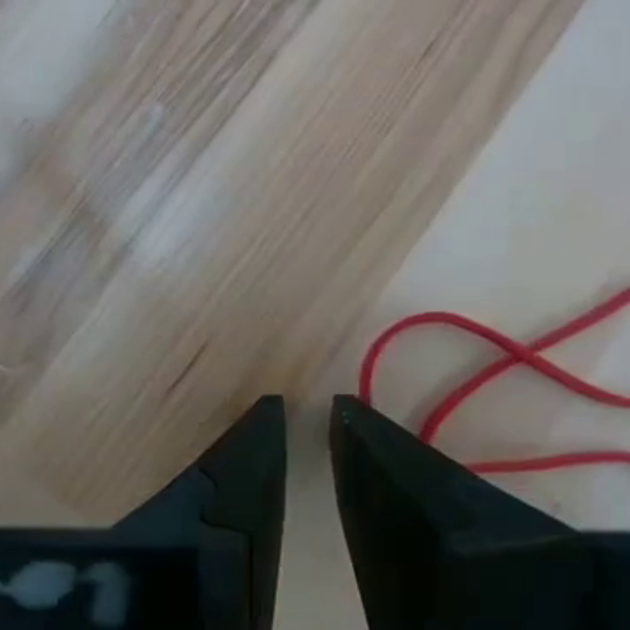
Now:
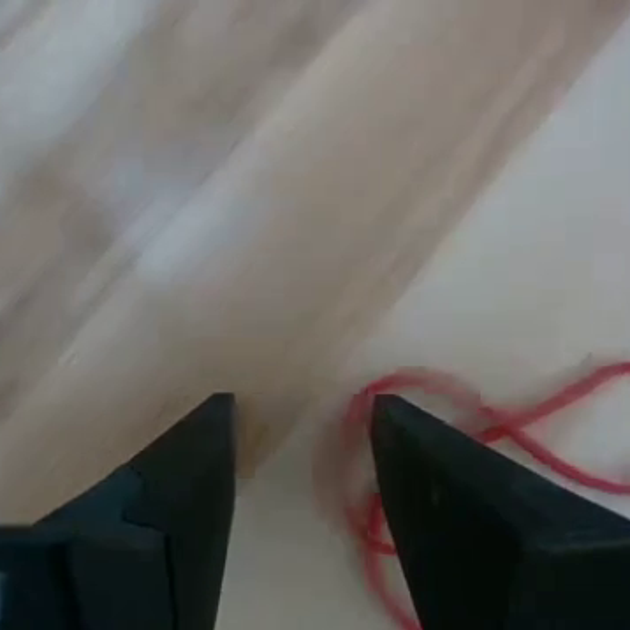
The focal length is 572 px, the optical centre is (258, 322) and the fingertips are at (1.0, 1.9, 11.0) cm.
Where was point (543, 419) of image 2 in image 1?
[566, 343]
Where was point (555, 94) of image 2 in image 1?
[555, 31]
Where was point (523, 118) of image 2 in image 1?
[530, 55]
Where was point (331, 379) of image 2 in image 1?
[351, 329]
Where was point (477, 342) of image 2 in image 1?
[496, 275]
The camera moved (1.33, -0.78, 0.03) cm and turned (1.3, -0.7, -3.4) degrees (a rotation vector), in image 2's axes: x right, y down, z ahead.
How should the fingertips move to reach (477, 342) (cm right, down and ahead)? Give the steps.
Same point in image 1: (496, 275)
Lens distortion: small
Corrected for the turn = (496, 275) rotated by (-1.3, 0.7, 3.4) degrees = (506, 302)
Disparity in y = 302 - 342 = -40 px
Pixels from centre = 302 - 322 = -20 px
Depth = (focal length * move down - pixels from centre * move ahead) / disparity = (572 * (-0.78) - (-20) * 0.03) / (-40) = (-446.16 - (-0.6)) / (-40) = -445.56 / (-40) = 11.1 cm
Right of the camera = (x - centre x) * depth / focal length = (477 - 258) * 11.1 / 572 = 4.2 cm
Down from the camera = (y - centre y) * depth / focal length = (342 - 322) * 11.1 / 572 = 0.4 cm
From the fingertips = (right, down, depth) - fingertips = (4.2, 0.4, 11.1) - (1.0, 1.9, 11.0) = (3.2, -1.5, 0.1) cm
Between the fingers? maybe
